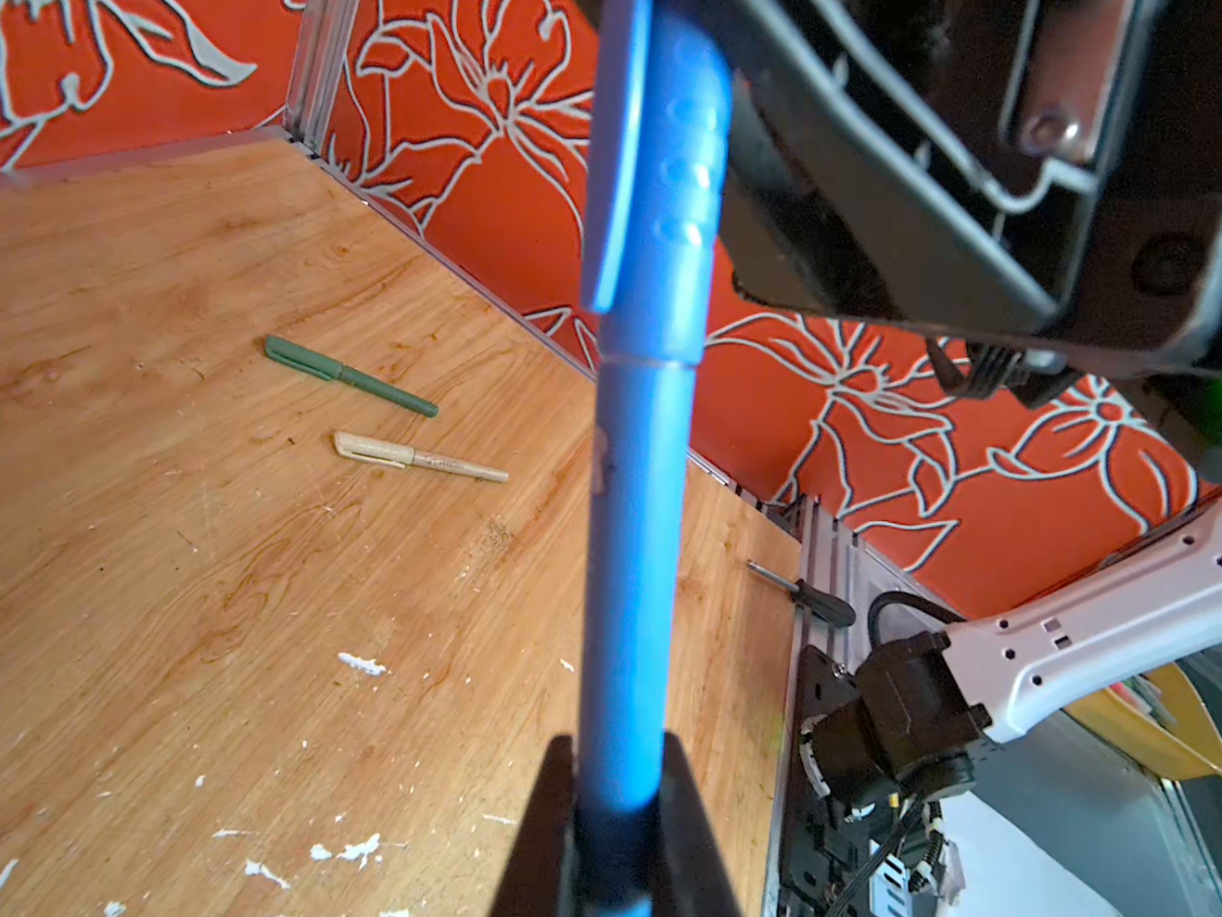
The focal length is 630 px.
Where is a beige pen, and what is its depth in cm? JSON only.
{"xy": [358, 447], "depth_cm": 46.2}
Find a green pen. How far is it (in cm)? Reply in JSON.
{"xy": [290, 354], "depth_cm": 48.7}
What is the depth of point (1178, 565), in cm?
35.5
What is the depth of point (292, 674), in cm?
35.3
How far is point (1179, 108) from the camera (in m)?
0.086
